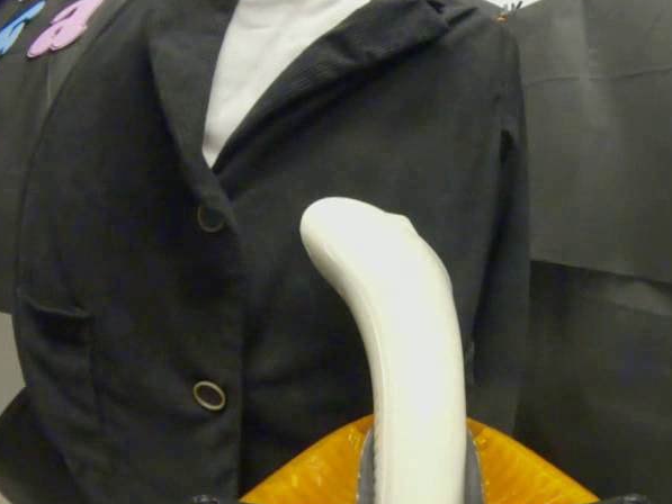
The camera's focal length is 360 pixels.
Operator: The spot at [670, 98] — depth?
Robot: Maybe 26.4 centimeters.
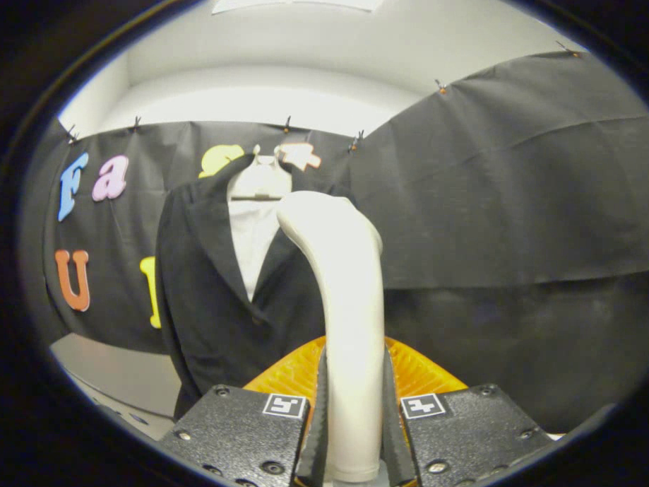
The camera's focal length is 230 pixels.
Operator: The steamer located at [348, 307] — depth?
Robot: Maybe 11.4 centimeters.
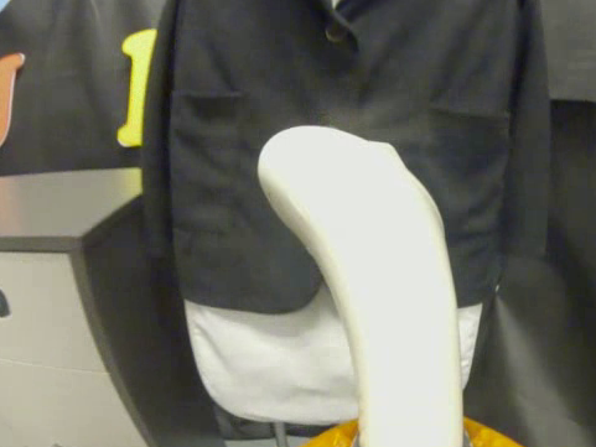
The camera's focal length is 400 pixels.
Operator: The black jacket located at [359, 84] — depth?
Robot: Maybe 35.1 centimeters.
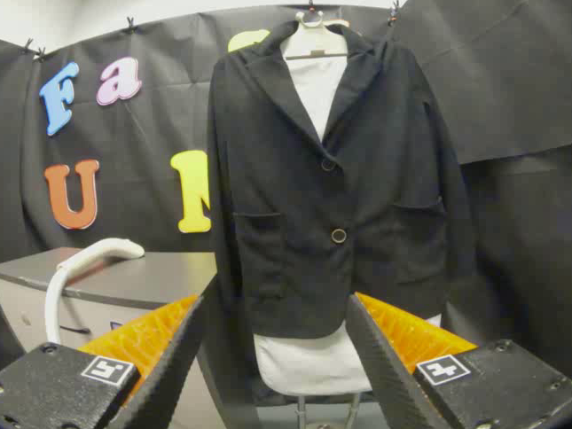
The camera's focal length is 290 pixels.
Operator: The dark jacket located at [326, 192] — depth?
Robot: Maybe 43.6 centimeters.
